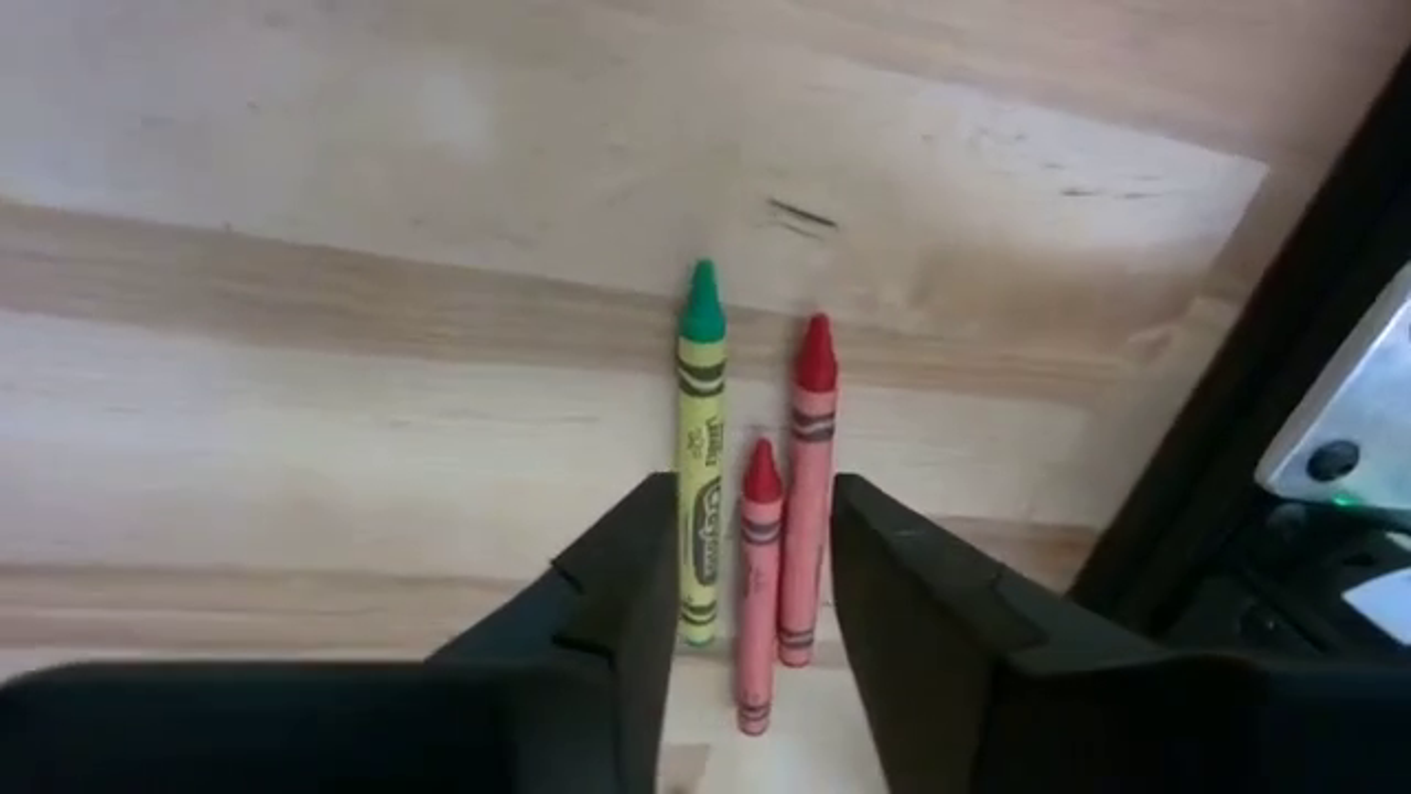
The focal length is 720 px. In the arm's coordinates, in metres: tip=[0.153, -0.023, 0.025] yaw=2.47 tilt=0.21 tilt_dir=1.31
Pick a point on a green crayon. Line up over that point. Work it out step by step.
Green crayon: pixel (699, 442)
Spot straight below the gripper: (738, 387)
Error right in the image ≈ -0.008 m
Error up in the image ≈ -0.008 m
Image right, in the arm's axes = (cos(yaw), sin(yaw)) = (cos(2.47), sin(2.47)) = (-0.783, 0.622)
Image up, in the arm's axes = (-sin(yaw), cos(yaw)) = (-0.622, -0.783)
Move = error right × image right + error up × image up = -0.008 × (-0.783, 0.622) + (-0.008) × (-0.622, -0.783) = (0.011, 0.001) m
Target = tip + move = (0.153, -0.023) + (0.011, 0.001) = (0.164, -0.022) m
Distance to move = √(0.011² + 0.001²) = 0.011 m
Lined up to begin with (within 0.02 m)? 0.011 < 0.02, so yes
